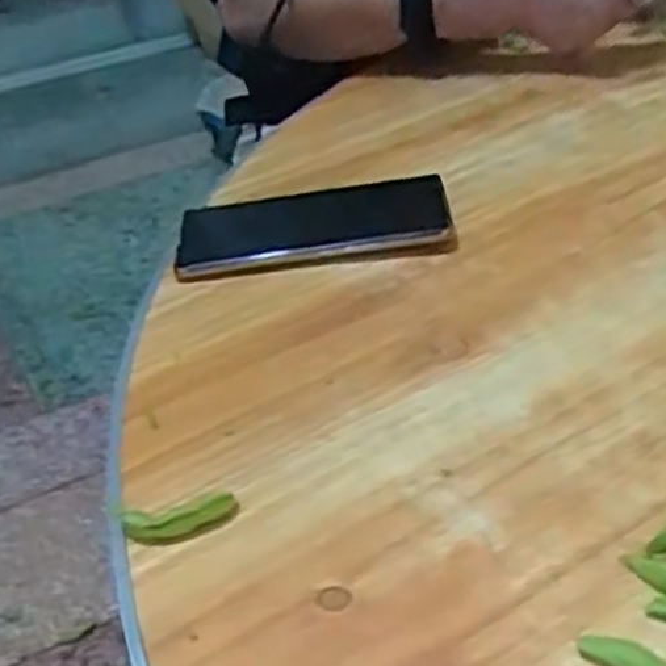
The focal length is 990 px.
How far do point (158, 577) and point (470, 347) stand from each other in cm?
19.2

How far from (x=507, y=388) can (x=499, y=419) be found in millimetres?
21

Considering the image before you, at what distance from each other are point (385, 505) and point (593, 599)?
0.097m

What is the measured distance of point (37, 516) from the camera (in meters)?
1.463

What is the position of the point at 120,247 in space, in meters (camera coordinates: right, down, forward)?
(-0.417, -0.167, 1.952)

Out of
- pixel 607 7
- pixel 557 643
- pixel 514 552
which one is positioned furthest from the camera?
pixel 607 7

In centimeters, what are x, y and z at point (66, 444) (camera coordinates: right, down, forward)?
(-41.6, 17.5, 155.4)

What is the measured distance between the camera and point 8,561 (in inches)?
55.22

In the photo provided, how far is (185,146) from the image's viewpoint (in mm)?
1974

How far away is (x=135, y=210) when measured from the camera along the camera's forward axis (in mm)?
1974

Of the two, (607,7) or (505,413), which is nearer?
(505,413)

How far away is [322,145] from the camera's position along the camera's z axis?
2.279 feet

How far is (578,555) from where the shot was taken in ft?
1.275

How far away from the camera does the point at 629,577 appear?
1.235 ft

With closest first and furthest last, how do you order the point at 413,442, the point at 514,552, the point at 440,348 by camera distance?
the point at 514,552, the point at 413,442, the point at 440,348

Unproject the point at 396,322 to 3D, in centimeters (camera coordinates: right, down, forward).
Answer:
(3.4, -0.6, 52.8)

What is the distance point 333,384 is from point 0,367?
50.36 inches

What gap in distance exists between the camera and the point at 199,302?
0.565 metres

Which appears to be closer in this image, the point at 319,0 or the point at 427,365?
the point at 427,365

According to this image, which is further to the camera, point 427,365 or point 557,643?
point 427,365

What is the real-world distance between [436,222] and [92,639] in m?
0.914

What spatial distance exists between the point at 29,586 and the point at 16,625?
0.064m

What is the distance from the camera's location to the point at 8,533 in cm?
144.6
